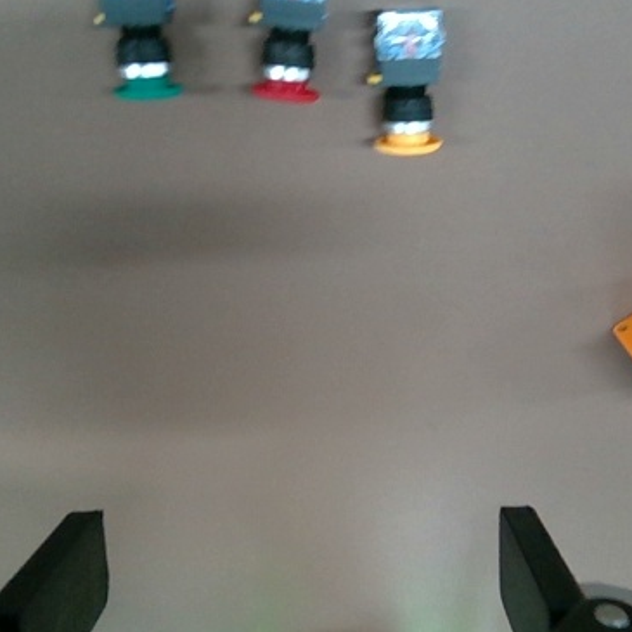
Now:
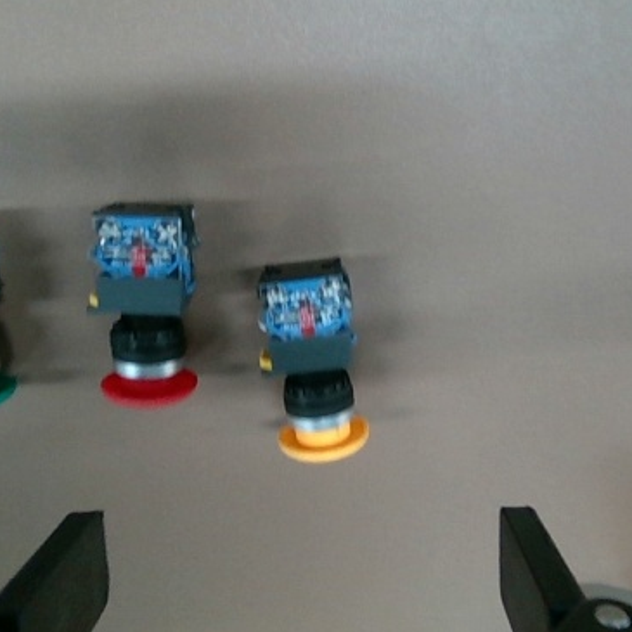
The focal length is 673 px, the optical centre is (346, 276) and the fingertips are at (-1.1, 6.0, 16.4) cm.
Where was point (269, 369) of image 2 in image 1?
[376, 82]
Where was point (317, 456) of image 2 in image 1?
[402, 151]
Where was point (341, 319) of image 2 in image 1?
[435, 46]
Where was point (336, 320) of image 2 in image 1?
[431, 47]
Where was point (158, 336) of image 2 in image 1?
[298, 49]
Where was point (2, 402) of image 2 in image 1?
[172, 96]
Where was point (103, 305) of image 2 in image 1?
[262, 19]
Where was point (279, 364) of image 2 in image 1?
[385, 78]
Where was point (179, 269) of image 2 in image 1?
out of view
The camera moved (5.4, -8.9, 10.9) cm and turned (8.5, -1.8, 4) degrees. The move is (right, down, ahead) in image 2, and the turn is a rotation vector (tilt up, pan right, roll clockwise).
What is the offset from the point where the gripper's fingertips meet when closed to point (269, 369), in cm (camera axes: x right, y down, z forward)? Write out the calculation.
Same point in image 1: (376, 82)
Lens distortion: small
Without the rotation = (376, 82) rotated by (-8.5, 1.8, -4) degrees = (386, 184)
Parallax in y = 184 - 369 = -185 px
Pixels from centre = 184 - 276 = -92 px
Depth = (focal length * move down - pixels from centre * move ahead) / parallax = (673 * (-8.9) - (-92) * 10.9) / (-185) = (-5989.7 - (-1002.8)) / (-185) = -4986.9 / (-185) = 27.0 cm
Right of the camera = (x - centre x) * depth / focal length = (269 - 346) * 27.0 / 673 = -3.1 cm
Down from the camera = (y - centre y) * depth / focal length = (369 - 276) * 27.0 / 673 = 3.7 cm
Offset = (right, down, depth) - fingertips = (-3.1, 3.7, 27.0) - (-1.1, 6.0, 16.4) = (-2.0, -2.3, 10.6) cm
Between the fingers? no
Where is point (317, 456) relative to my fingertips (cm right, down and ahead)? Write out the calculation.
Same point in image 1: (402, 151)
Lens distortion: small
Without the rotation = (402, 151) rotated by (-8.5, 1.8, -4) degrees = (417, 248)
Parallax in y = 248 - 456 = -208 px
Pixels from centre = 248 - 276 = -28 px
Depth = (focal length * move down - pixels from centre * move ahead) / parallax = (673 * (-8.9) - (-28) * 10.9) / (-208) = (-5989.7 - (-305.2)) / (-208) = -5684.5 / (-208) = 27.3 cm
Right of the camera = (x - centre x) * depth / focal length = (317 - 346) * 27.3 / 673 = -1.2 cm
Down from the camera = (y - centre y) * depth / focal length = (456 - 276) * 27.3 / 673 = 7.3 cm
Offset = (right, down, depth) - fingertips = (-1.2, 7.3, 27.3) - (-1.1, 6.0, 16.4) = (-0.1, 1.3, 10.9) cm
Between the fingers? no
